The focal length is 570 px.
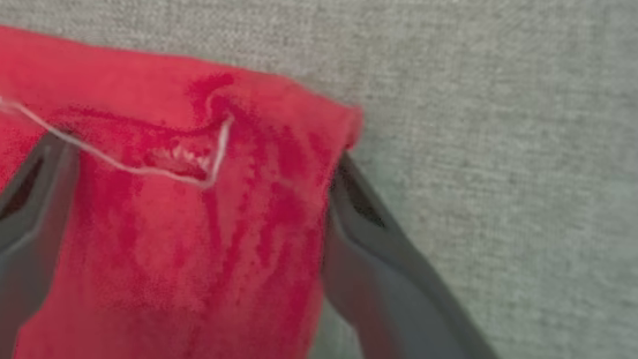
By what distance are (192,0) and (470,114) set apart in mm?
51

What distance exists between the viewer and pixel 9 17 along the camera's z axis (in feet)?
0.318

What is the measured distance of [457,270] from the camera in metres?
0.104

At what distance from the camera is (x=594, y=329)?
4.16 inches

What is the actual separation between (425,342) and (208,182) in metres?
0.042

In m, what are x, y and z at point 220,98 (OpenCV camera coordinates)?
(-0.016, -0.014, 0.095)

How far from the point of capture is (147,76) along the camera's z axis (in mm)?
96

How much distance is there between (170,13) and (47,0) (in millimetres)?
25

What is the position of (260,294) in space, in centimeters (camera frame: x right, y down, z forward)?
(-1.0, 2.0, 10.1)

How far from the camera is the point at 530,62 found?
102mm

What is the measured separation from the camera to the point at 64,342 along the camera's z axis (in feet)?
0.334

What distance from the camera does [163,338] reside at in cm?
10.2

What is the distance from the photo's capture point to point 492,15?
101 millimetres

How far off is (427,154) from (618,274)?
3.4cm

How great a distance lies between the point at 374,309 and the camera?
0.081 m

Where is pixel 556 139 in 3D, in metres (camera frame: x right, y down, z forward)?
(0.037, -0.007, 0.103)

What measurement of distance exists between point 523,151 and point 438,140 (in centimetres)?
1.3

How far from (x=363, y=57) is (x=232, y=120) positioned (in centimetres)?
2.5
